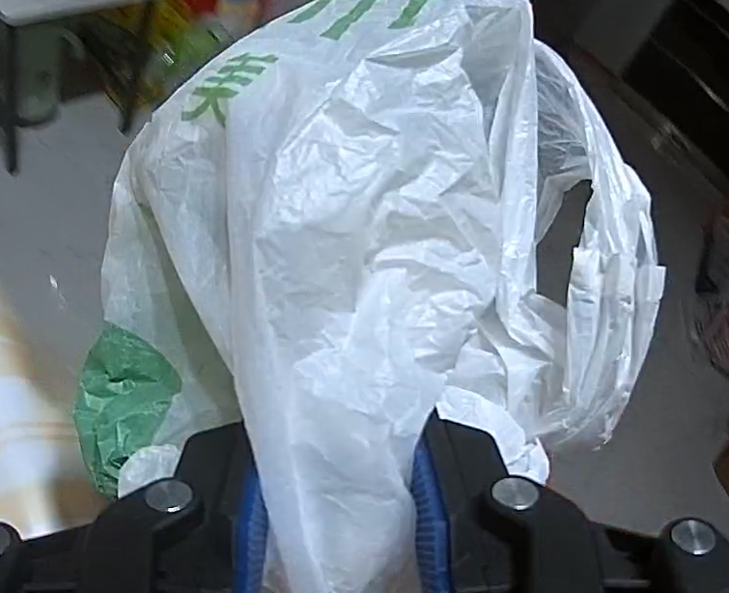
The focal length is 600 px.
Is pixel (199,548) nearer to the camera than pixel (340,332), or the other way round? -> pixel (199,548)
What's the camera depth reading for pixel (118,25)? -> around 1278 millimetres
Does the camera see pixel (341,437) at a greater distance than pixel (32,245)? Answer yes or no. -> no
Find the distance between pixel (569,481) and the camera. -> around 1304 millimetres
